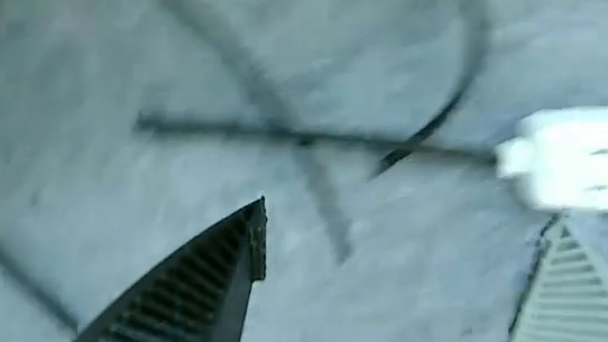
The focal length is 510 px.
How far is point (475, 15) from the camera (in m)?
0.160
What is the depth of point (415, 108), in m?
0.171
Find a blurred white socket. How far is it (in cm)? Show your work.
Location: (586, 159)
Edge pixels: (572, 108), (572, 209)
Size in pixels = 209 - 108 = 101 px
Actual size ~ 3.2 cm
Depth = focal length * actual size / size in pixels = 510 * 3.2 / 101 = 16.2 cm
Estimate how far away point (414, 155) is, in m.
0.176
